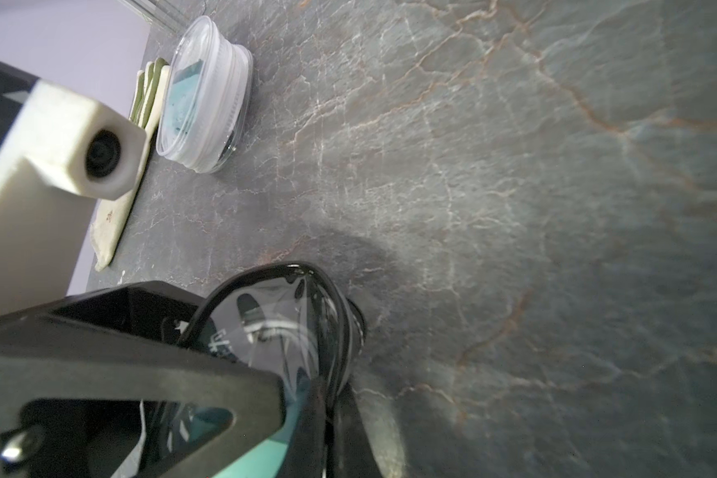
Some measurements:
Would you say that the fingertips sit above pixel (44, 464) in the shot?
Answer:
yes
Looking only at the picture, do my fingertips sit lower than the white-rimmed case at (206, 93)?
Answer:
yes
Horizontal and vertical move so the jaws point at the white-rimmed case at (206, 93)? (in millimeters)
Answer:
82 to the left; 87 up
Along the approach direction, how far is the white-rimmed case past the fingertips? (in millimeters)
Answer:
144
